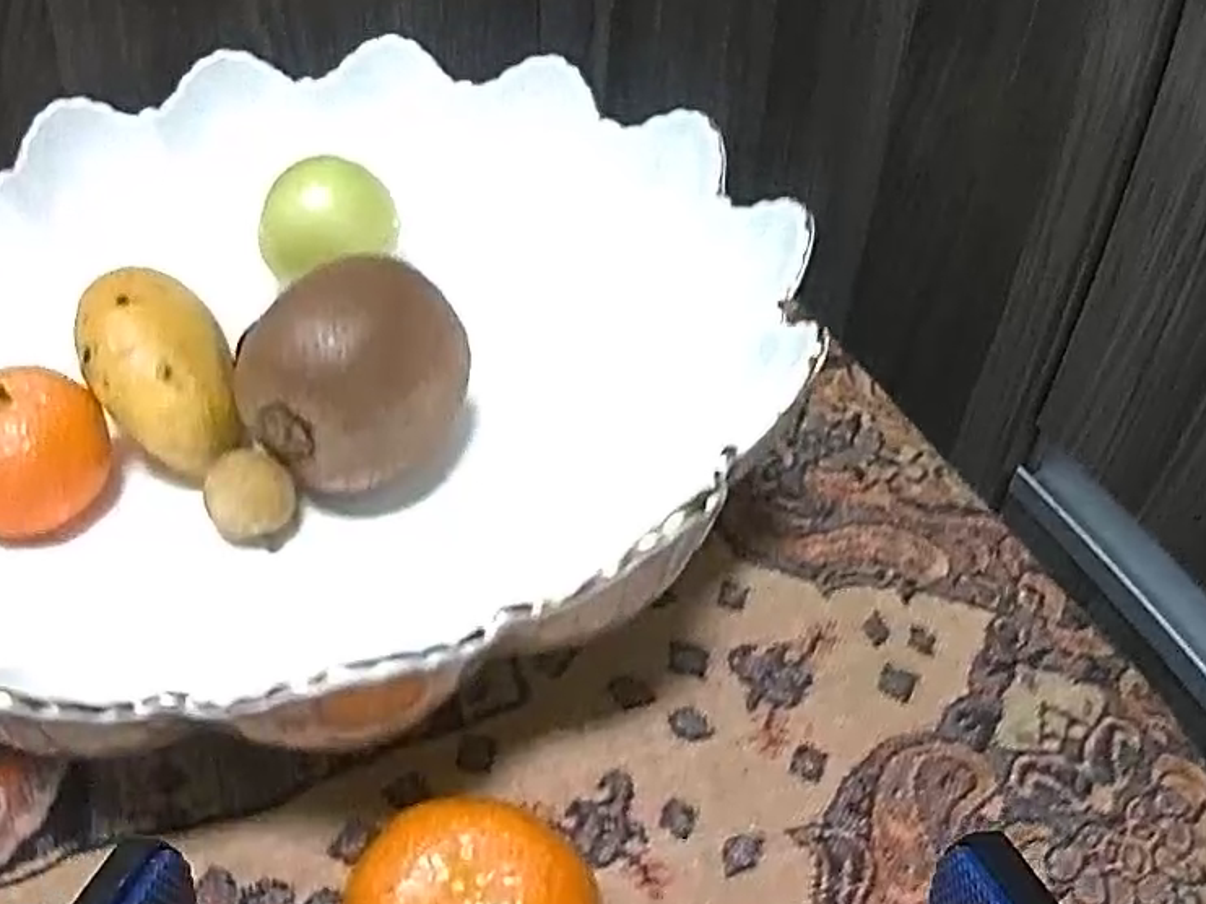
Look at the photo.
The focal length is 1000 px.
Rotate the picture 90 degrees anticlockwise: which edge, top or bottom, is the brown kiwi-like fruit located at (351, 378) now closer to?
Bottom.

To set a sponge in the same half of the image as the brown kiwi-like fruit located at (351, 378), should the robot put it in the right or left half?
Left.

